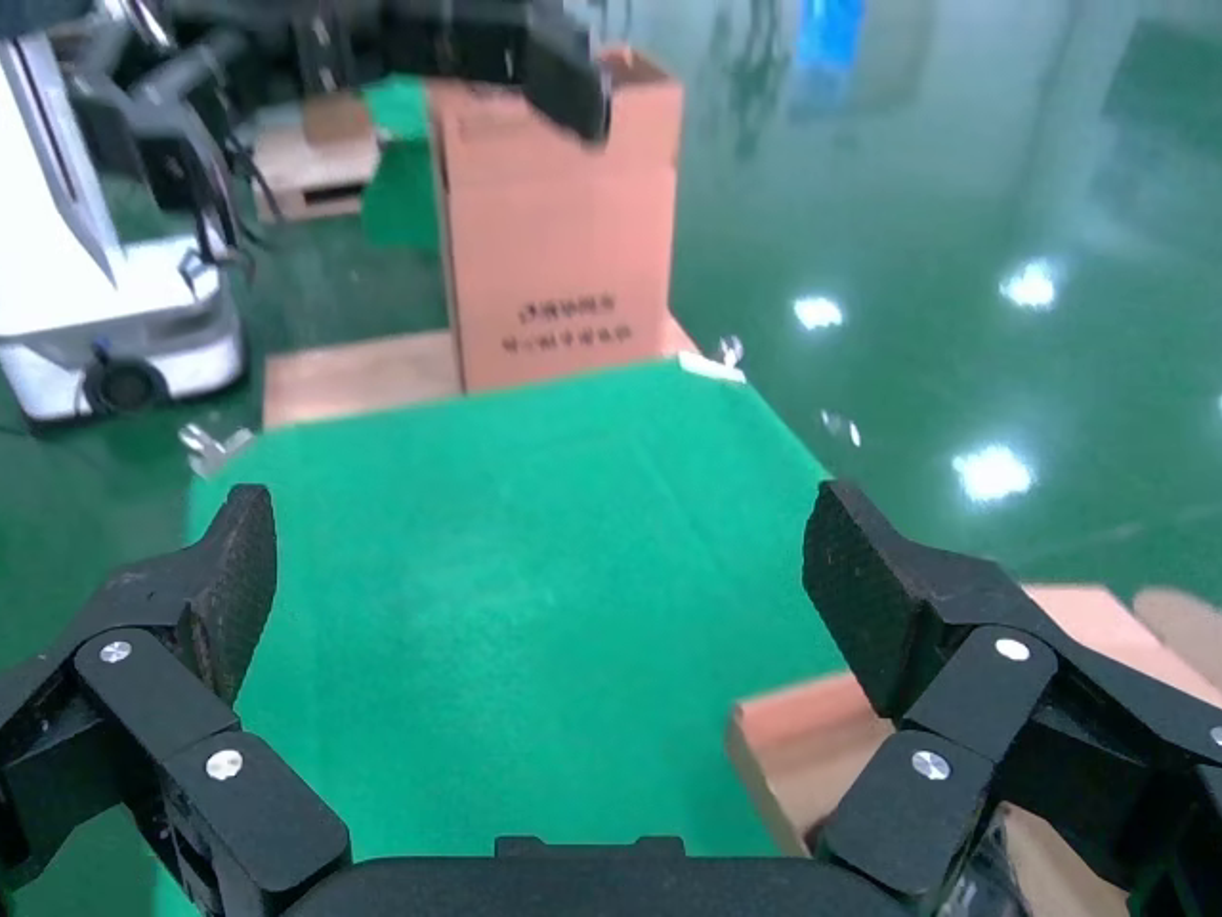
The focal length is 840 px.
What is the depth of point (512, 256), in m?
1.523
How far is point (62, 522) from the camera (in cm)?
193.0
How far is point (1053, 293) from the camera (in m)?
2.237
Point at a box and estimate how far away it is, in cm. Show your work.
Position in the image: (556, 205)
Endpoints: (441, 235), (674, 202)
Span in the image = sqrt((674 - 441)^2 + (235 - 202)^2) = 235 px
Actual span: about 42.3 cm
Distance from the camera = focal length * actual span / span in the image = 840 * 42.3 / 235 = 151.2 cm
